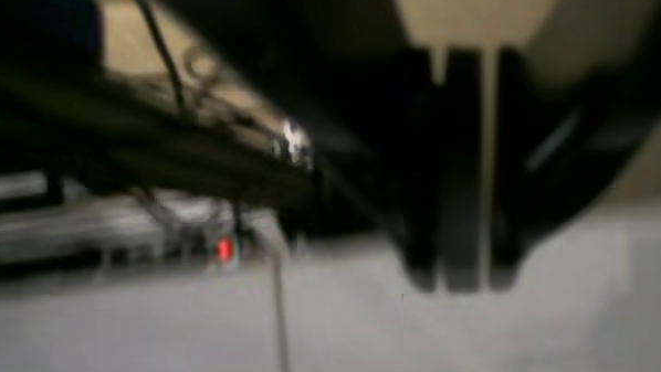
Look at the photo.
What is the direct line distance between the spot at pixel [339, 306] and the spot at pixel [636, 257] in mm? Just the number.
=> 94
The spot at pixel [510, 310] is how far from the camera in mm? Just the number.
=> 166
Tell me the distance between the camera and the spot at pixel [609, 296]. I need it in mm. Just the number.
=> 157
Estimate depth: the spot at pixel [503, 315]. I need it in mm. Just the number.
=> 166
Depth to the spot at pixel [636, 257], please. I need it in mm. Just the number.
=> 157
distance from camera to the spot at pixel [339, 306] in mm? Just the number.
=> 183
